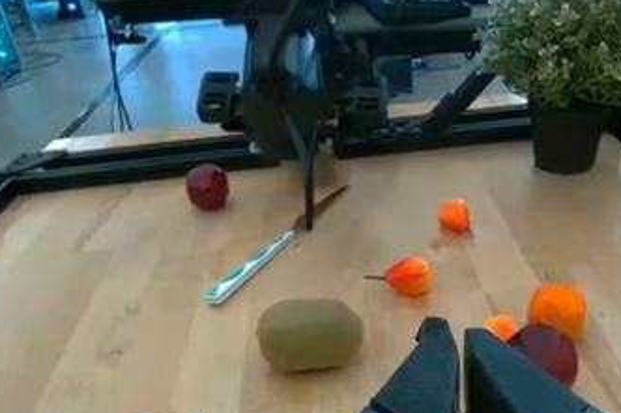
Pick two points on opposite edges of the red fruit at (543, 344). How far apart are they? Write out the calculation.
Physical size ~ 3.9 cm
Opposite edges: (522, 329), (577, 369)
Size in pixels = sqrt((577 - 522)**2 + (369 - 329)**2) = 68 px
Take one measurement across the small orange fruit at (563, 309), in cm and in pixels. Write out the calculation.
Physical size ~ 3.8 cm
Opposite edges: (531, 296), (585, 318)
Size in pixels = sqrt((585 - 531)**2 + (318 - 296)**2) = 58 px
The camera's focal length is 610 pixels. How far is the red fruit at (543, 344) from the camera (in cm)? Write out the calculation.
Distance from the camera = focal length * physical size / size in pixels = 610 * 3.9 / 68 = 35.0 cm
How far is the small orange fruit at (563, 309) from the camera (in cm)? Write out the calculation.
Distance from the camera = focal length * physical size / size in pixels = 610 * 3.8 / 58 = 40.0 cm
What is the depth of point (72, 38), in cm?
506.1
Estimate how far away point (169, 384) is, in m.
0.416
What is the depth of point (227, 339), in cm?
45.4
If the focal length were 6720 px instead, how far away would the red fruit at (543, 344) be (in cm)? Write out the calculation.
Distance from the camera = focal length * physical size / size in pixels = 6720 * 3.9 / 68 = 385.4 cm
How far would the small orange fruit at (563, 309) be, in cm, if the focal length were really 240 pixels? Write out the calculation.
Distance from the camera = focal length * physical size / size in pixels = 240 * 3.8 / 58 = 15.7 cm
